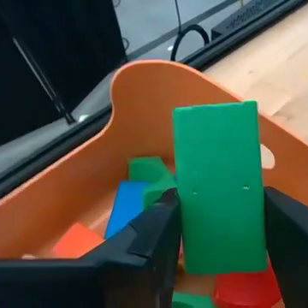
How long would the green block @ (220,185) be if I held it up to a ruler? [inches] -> 2.3 inches
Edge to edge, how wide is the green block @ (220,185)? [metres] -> 0.031 metres
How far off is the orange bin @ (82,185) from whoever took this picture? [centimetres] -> 23.3 centimetres
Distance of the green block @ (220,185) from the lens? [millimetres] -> 98 millimetres
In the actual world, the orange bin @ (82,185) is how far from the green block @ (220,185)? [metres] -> 0.170 metres
